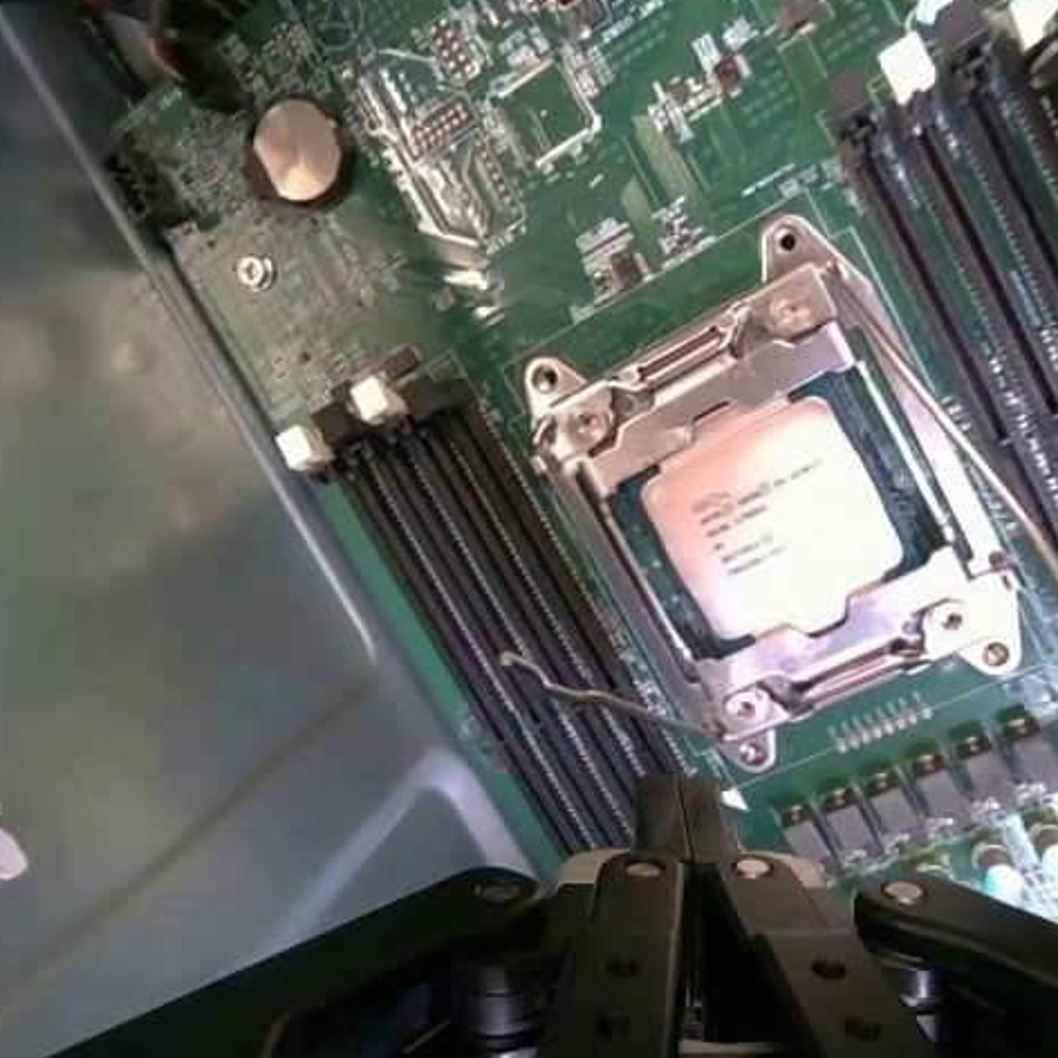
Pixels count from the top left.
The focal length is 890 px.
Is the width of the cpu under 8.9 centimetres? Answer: yes
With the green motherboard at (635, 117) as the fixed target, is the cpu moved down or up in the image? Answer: up
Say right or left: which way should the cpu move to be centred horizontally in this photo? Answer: left
